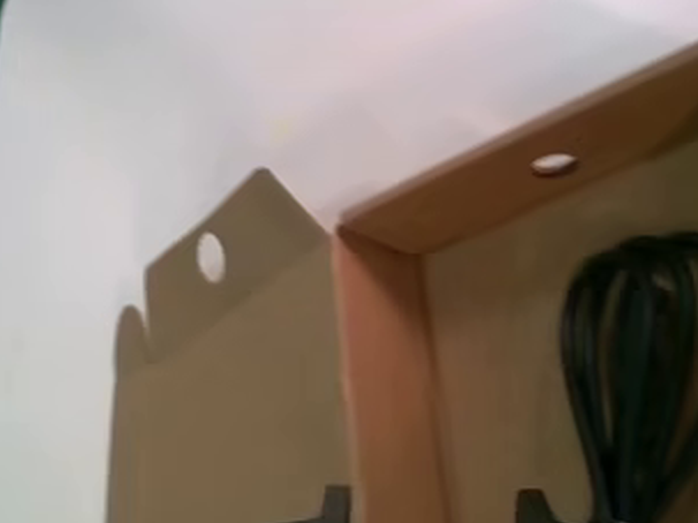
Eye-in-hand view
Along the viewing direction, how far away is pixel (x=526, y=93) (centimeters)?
Approximately 38.6 centimeters.
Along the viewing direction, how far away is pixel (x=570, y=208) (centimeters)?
Approximately 35.1 centimeters.
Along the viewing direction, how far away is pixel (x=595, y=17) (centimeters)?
Approximately 37.4 centimeters.
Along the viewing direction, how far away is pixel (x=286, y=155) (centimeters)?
Approximately 47.1 centimeters.
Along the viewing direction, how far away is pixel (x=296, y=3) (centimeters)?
Approximately 50.0 centimeters.
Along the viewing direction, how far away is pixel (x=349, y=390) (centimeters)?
Approximately 33.8 centimeters.
